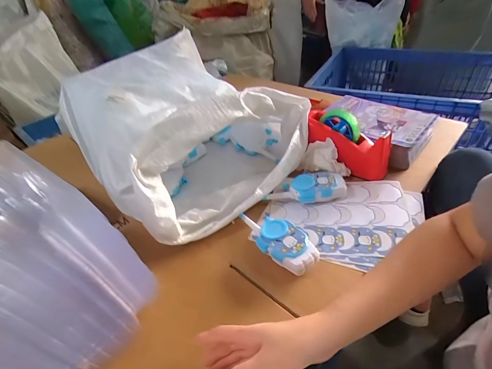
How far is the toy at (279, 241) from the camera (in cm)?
44.0
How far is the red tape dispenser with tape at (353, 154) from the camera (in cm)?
54.7
